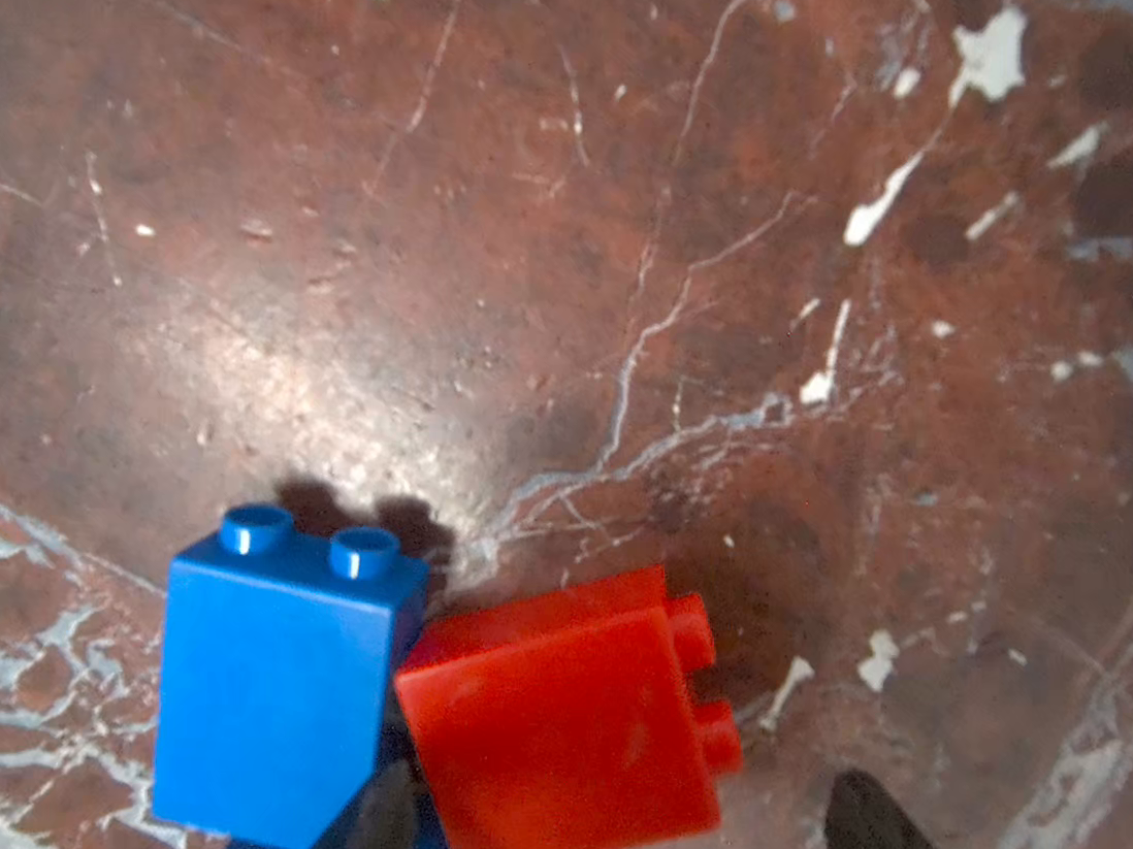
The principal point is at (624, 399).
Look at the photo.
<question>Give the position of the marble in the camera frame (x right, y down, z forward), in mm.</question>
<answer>(44, -25, 96)</answer>
